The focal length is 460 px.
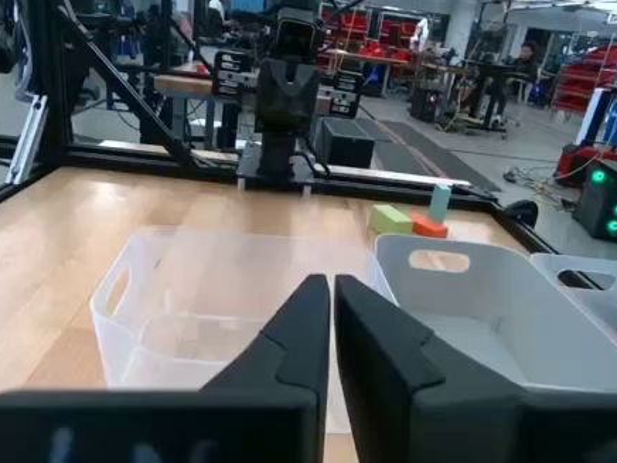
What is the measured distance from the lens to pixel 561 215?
11.872 ft

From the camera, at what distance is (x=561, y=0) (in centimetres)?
494.5

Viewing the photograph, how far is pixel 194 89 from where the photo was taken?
6.023 feet

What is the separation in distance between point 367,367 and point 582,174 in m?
4.808

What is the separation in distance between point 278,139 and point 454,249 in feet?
1.283

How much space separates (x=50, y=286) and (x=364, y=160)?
2.282 m

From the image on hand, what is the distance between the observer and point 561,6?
4952 millimetres

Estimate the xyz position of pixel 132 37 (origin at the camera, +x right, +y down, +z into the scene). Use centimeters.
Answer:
(-81.5, -89.6, 205.8)

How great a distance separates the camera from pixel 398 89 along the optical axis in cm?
607.0

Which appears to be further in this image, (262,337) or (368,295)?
(368,295)

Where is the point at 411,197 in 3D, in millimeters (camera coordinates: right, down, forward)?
(171, -57, 777)

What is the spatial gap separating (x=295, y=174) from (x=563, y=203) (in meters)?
3.822

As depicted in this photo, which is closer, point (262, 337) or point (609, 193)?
point (262, 337)

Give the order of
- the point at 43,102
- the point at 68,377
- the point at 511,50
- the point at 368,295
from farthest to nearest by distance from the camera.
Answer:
the point at 511,50
the point at 43,102
the point at 68,377
the point at 368,295

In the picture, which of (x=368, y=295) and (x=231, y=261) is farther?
(x=231, y=261)

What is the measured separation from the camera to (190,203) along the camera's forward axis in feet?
2.131

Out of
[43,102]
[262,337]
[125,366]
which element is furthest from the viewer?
[43,102]

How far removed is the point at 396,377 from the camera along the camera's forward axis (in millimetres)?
66

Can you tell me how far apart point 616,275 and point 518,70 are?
5.473 metres

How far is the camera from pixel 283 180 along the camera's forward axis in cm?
73.7

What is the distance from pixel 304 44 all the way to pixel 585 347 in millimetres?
445

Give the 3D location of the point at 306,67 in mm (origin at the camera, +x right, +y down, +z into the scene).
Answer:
(-3, -198, 551)

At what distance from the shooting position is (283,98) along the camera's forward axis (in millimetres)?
545
